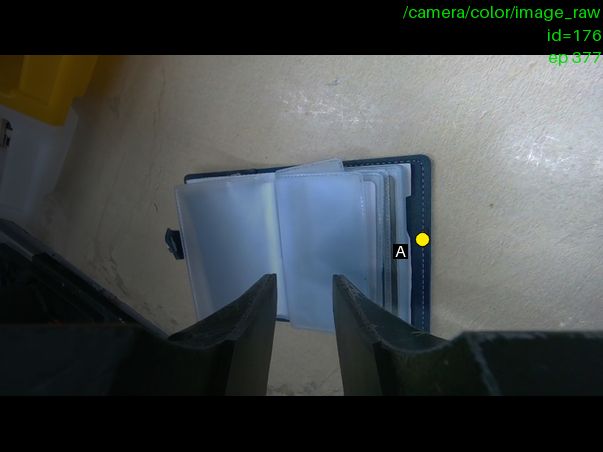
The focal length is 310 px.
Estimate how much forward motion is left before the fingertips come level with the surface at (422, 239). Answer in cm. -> 2.2
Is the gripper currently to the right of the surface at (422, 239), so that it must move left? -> no
